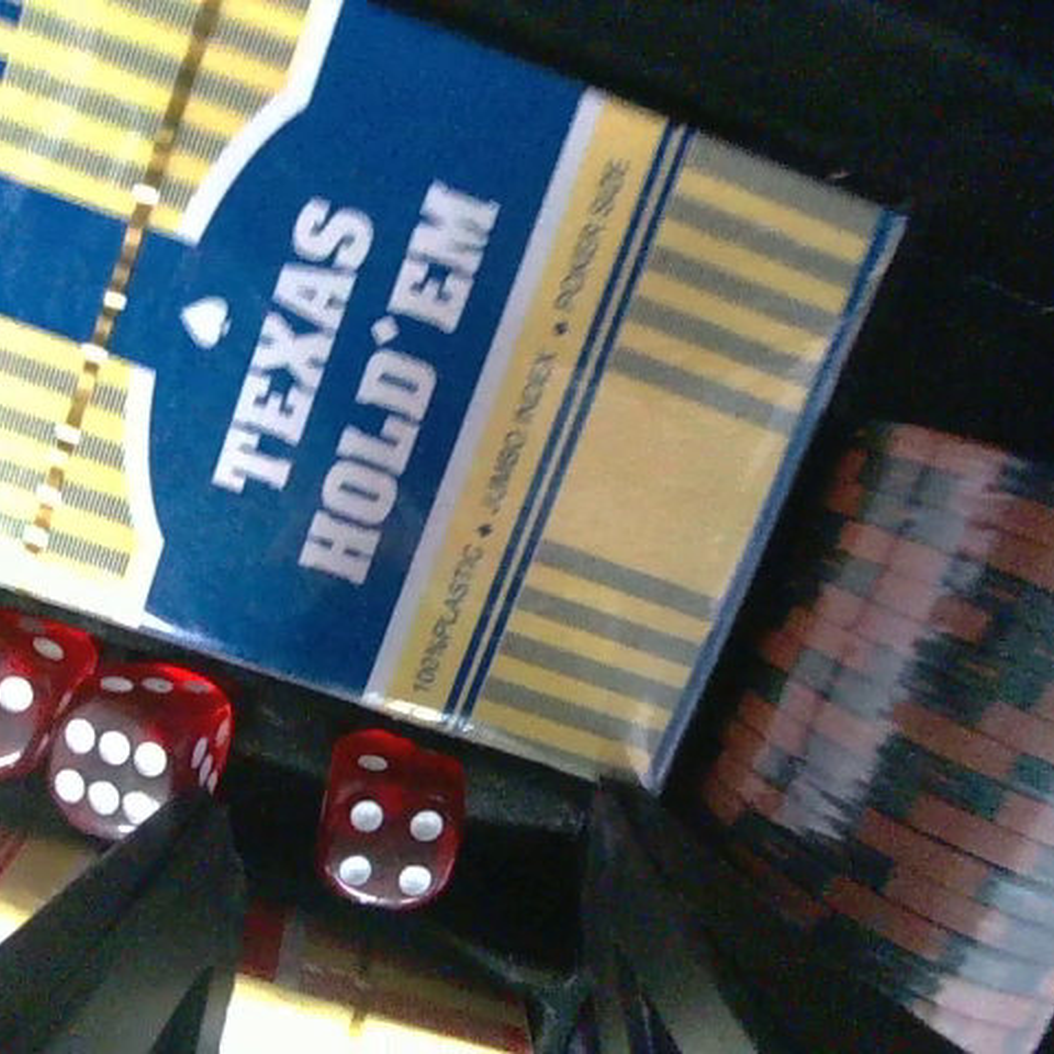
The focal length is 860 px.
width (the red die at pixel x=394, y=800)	1.5 cm.
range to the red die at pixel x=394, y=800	9.5 cm.
